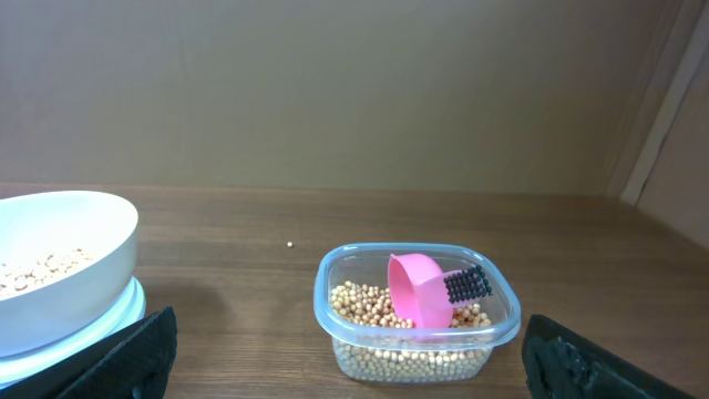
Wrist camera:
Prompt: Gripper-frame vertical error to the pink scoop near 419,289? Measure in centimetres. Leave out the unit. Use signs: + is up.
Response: -10.1

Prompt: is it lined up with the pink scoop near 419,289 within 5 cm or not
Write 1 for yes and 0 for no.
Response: 0

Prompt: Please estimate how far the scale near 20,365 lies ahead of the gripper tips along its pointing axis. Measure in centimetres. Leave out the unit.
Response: 10.5

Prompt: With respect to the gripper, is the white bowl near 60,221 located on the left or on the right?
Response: left

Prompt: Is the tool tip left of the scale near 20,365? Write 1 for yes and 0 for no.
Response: 0

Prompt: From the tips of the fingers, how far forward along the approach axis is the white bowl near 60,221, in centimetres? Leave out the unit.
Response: 23.2

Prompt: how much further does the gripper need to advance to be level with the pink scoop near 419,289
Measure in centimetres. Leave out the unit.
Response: 14.4

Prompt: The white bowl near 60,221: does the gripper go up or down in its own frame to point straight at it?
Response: down

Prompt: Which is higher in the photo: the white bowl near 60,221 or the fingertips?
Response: the white bowl near 60,221

